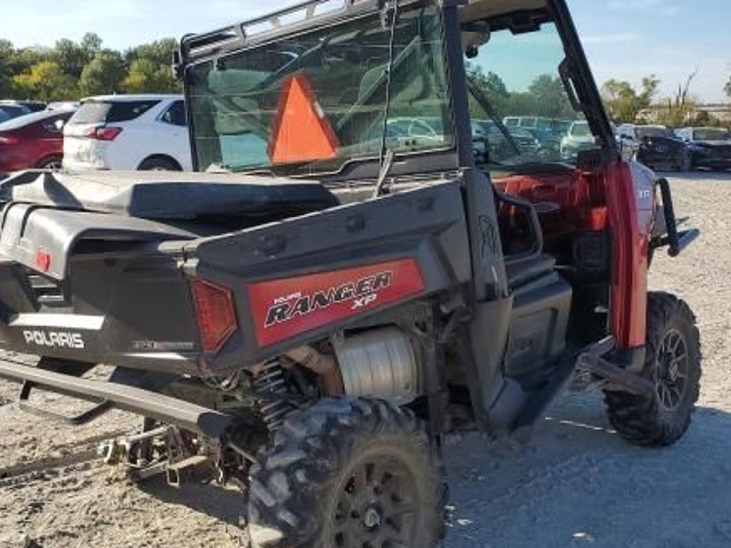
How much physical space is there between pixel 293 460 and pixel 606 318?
2.34 m

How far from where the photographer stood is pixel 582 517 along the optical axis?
13.5 feet

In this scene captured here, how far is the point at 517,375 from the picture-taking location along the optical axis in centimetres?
412

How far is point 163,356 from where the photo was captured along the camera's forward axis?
9.36ft

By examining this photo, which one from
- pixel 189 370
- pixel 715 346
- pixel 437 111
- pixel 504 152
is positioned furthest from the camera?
pixel 715 346

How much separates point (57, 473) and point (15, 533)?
635 mm

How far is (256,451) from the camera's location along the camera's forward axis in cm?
341

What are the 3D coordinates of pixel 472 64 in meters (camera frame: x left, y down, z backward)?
(-0.46, -0.91, -3.94)

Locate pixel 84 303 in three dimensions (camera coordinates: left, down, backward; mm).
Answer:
(993, 103, -3094)

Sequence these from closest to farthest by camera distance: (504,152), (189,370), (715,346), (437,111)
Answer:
(189,370)
(437,111)
(504,152)
(715,346)

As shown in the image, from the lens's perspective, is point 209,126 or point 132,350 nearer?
point 132,350

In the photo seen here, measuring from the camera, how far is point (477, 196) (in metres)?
3.51

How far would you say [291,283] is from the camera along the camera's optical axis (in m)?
2.88

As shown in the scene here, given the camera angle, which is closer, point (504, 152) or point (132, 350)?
point (132, 350)

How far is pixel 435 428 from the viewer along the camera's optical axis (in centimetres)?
373

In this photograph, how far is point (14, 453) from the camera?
14.6 feet

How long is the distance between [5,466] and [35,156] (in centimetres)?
1168

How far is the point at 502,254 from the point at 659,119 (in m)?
54.2

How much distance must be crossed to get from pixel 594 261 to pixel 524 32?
1.19 meters

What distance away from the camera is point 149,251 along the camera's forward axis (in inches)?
108

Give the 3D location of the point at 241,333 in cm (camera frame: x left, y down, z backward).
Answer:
(38, 18, -274)

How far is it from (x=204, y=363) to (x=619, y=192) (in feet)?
8.47

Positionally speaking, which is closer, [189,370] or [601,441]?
[189,370]
